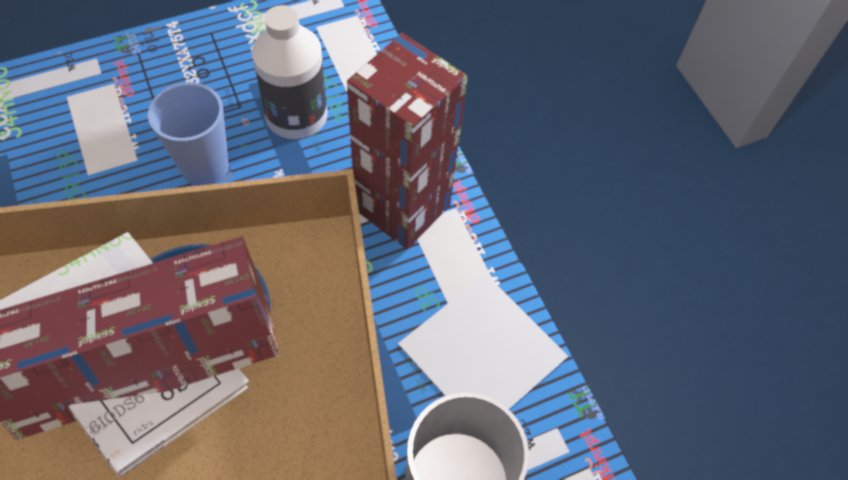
Query: How far do you reckon the point at (19, 281) is from the bottle seen at (290, 75) (mm)? Roughly is fine.
Result: 314mm
Query: Find the distance between the box seen at (404, 137) and the tile seen at (483, 346). In mm, please. Roughly is fine.
Result: 216mm
Query: How far away does the box seen at (404, 137) sit from the point where this was shot (mm)? Roughly is fine.
Result: 634mm
Query: I want the one farther from the camera, the point at (436, 322) or the point at (397, 133).
Result: The point at (436, 322)
Query: What depth does the camera see the bottle seen at (290, 75) at (mm)? Roughly is fine.
Result: 758mm
